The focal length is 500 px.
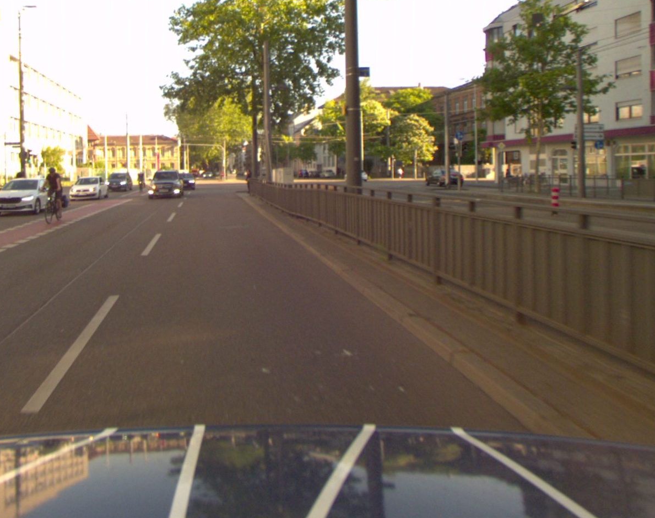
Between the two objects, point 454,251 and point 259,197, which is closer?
point 454,251

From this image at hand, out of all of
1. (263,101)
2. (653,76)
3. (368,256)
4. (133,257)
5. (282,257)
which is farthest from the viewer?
(653,76)

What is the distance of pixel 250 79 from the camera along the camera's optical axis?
2336 cm

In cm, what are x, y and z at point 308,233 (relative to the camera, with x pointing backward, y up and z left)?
(-1197, 59, 57)

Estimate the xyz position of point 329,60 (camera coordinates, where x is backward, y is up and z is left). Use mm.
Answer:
(-25313, 10071, 63)

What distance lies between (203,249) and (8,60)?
70728 millimetres

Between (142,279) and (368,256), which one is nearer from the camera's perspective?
(142,279)

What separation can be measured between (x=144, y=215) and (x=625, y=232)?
1388 cm

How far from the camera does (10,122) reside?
2437 inches

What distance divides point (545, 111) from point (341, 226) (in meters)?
22.0

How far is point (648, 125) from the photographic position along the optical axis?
120 feet

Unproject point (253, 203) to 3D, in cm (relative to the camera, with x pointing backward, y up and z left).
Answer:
(-2279, 244, 354)

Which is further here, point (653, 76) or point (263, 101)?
point (653, 76)

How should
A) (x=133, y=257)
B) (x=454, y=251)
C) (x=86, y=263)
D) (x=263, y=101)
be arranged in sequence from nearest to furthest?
1. (x=454, y=251)
2. (x=86, y=263)
3. (x=133, y=257)
4. (x=263, y=101)

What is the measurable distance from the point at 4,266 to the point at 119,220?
7.84 m

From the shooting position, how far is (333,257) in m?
9.38

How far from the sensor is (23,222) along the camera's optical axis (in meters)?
15.4

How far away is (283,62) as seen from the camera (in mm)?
24126

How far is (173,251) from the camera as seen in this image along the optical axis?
9.92 metres

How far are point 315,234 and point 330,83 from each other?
1686cm

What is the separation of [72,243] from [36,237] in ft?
5.78

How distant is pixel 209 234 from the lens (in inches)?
486

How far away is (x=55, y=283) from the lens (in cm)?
696
